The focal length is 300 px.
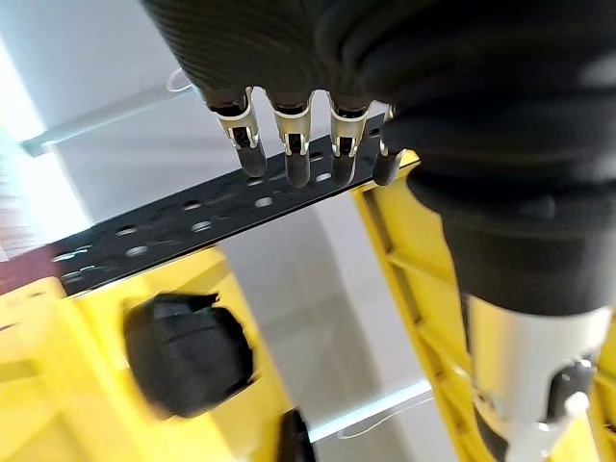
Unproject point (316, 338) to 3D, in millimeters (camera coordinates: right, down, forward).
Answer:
(6, 309, 1033)

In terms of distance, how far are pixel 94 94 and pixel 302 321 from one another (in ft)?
2.974

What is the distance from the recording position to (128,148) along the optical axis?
0.861 metres

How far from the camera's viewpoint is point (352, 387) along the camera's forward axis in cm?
108.4

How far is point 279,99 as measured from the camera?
0.130 meters

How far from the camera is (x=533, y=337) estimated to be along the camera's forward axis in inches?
2.42

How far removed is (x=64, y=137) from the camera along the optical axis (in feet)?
2.753

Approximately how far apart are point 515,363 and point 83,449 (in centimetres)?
22.8

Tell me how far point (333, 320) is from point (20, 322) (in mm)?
916

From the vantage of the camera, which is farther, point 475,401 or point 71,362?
point 71,362

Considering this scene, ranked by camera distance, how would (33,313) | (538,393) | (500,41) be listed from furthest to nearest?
(33,313), (538,393), (500,41)

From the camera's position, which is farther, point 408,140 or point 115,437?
point 115,437

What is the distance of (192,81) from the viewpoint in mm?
93

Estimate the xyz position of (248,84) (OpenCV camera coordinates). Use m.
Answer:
(-0.020, -0.049, 0.090)

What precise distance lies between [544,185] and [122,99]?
1.068 metres

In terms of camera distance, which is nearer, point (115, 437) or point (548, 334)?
point (548, 334)

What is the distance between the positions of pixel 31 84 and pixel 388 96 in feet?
3.846

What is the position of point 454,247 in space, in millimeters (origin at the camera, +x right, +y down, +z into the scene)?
(31, 0, 65)

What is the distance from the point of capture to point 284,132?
157mm

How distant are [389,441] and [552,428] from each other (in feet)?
4.219

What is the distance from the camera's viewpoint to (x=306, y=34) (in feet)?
0.219

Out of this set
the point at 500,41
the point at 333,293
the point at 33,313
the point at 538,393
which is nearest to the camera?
the point at 500,41

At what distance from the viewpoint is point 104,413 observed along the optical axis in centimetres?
17.6
